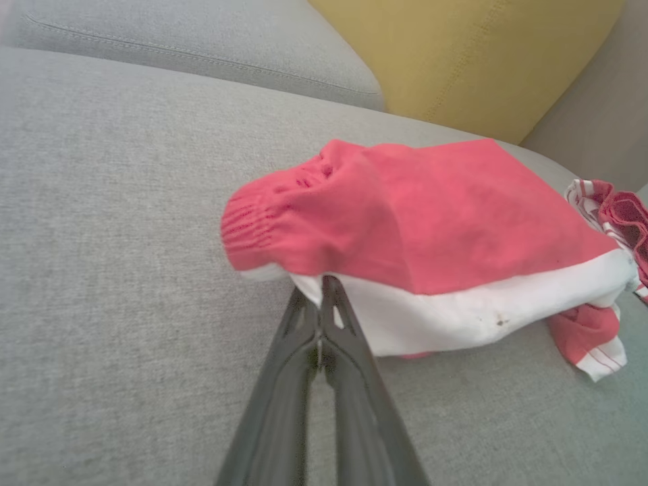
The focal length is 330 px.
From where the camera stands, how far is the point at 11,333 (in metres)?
0.103

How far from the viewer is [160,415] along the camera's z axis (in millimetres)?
105

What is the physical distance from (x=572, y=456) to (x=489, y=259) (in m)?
0.107

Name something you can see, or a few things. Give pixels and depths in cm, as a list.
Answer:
- garment (424,216): 15.3 cm

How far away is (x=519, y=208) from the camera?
0.617ft

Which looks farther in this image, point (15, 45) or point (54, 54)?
point (15, 45)

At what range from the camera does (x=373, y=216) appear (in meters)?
0.107

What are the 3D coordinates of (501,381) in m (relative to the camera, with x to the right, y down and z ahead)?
(0.092, 0.071, 0.167)

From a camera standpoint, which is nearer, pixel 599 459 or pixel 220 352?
pixel 220 352

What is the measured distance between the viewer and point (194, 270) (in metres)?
0.144

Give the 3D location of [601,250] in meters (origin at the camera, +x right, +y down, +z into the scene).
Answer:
(0.176, 0.004, 0.208)

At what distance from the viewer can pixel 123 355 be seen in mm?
112

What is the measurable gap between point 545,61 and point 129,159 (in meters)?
0.675

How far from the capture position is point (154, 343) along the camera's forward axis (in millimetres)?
118

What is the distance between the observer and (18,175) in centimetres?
14.5

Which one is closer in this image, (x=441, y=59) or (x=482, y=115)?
(x=441, y=59)

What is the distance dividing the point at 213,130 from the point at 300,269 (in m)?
0.171

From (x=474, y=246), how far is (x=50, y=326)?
0.587 ft
